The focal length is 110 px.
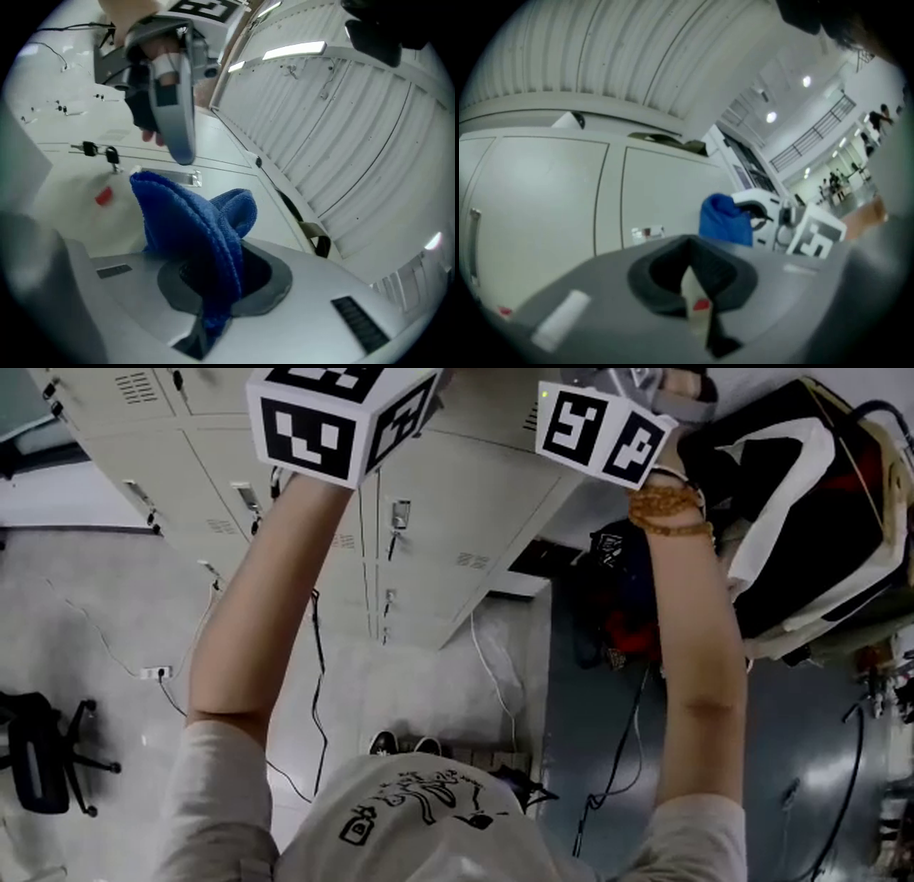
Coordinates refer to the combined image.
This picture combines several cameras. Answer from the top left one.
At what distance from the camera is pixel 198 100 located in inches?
161.65

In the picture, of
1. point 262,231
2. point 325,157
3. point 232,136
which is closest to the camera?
point 262,231

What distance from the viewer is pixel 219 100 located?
4195mm

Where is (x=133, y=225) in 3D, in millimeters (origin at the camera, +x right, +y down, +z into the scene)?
(-98, 46, 86)

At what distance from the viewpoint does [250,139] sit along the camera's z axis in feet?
6.91

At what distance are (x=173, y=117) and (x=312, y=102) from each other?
1722mm

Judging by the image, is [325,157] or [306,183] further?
[306,183]

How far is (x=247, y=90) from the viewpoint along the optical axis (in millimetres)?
2327

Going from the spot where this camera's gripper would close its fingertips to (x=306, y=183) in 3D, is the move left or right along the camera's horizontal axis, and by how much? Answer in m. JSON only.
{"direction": "right", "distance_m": 0.908}

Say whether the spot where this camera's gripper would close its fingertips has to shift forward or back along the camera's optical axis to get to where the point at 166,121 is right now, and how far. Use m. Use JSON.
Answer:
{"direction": "back", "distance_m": 0.030}

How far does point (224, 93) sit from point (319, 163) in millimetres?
4820

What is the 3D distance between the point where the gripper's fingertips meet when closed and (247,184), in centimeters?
12.8

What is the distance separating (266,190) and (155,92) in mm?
239

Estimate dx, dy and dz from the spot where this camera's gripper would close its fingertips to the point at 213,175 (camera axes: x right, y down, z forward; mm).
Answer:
(-20, -64, 90)

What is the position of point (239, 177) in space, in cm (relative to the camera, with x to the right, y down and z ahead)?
(2.4, -1.0, 22.8)

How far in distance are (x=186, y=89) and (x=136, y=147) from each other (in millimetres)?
171

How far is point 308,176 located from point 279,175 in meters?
0.38

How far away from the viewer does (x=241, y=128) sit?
7.968ft

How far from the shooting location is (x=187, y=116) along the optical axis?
0.267 feet

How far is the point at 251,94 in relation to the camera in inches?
84.71

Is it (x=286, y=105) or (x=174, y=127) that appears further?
(x=286, y=105)

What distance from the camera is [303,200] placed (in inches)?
41.95

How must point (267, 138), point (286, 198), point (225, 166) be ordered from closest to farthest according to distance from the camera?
1. point (225, 166)
2. point (286, 198)
3. point (267, 138)

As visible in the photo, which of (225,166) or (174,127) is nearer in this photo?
(174,127)

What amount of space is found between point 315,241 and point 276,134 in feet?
4.97

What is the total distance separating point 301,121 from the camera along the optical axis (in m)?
1.13

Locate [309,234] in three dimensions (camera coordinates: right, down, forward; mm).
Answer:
(157, 101, 166)
